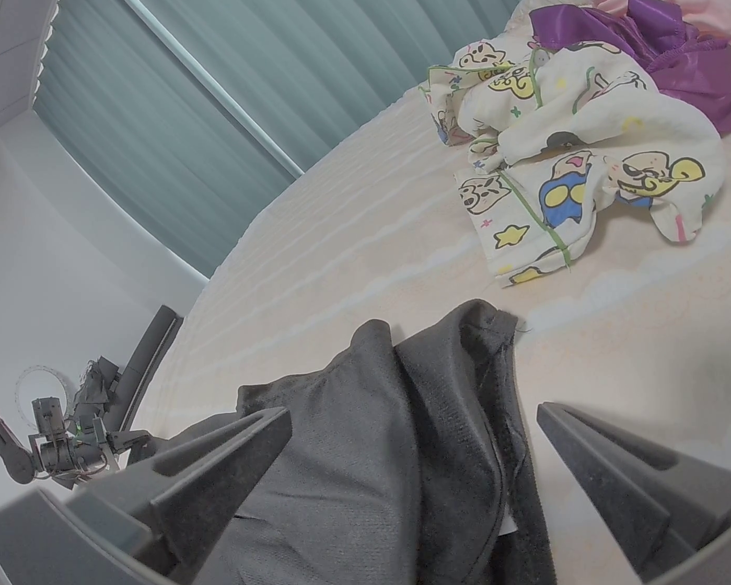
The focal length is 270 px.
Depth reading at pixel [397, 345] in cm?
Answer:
15.6 centimeters
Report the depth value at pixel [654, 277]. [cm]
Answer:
7.5 centimeters
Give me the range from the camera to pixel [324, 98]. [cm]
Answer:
121.9 centimeters
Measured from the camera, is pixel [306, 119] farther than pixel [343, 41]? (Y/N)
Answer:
Y
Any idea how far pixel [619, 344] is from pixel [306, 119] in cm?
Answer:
162.5 centimeters
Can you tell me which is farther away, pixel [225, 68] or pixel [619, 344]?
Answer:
pixel [225, 68]
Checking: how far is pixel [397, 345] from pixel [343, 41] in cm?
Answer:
148.8 centimeters
